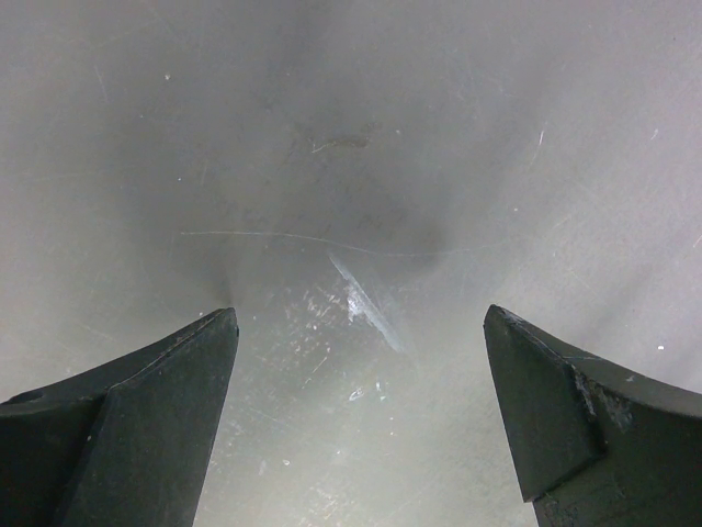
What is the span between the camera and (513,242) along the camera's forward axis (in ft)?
0.576

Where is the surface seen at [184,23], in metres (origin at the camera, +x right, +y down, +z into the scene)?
(-0.049, -0.068, 0.120)

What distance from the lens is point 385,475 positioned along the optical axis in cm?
20.9

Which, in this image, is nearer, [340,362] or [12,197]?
[12,197]

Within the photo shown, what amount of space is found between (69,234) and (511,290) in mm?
167

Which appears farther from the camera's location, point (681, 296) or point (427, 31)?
point (681, 296)

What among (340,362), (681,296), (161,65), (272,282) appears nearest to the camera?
(161,65)

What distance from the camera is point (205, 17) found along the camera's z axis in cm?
12.0

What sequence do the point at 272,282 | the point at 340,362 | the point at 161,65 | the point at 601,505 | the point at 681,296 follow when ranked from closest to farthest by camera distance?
the point at 601,505
the point at 161,65
the point at 272,282
the point at 340,362
the point at 681,296

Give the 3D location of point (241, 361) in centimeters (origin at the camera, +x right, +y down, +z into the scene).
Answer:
(-4.4, 3.8, 16.5)

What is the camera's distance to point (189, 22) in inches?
4.72

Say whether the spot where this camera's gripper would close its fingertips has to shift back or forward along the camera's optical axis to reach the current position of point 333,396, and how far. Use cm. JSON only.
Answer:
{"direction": "forward", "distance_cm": 3.4}

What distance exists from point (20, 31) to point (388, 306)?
14.2 cm

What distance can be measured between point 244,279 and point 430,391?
0.328 feet

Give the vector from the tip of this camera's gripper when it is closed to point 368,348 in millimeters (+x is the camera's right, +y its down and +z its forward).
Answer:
(4, 16, 28)

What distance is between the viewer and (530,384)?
0.110 meters

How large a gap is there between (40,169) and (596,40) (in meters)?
0.188

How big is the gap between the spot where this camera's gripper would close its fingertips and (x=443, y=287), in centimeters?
4.4

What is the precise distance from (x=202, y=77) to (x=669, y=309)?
0.777 feet

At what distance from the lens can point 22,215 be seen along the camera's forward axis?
0.418ft

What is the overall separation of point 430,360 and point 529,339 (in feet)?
0.265

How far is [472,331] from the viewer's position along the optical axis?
188 mm

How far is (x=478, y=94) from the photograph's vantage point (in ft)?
0.488

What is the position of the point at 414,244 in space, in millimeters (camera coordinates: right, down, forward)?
(22, -8, 164)

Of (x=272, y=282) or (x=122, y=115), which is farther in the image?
(x=272, y=282)

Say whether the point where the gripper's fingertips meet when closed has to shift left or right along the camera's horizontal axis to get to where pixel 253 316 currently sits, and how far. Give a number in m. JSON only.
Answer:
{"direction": "left", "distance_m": 0.039}

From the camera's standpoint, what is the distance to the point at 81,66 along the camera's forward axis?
117 millimetres
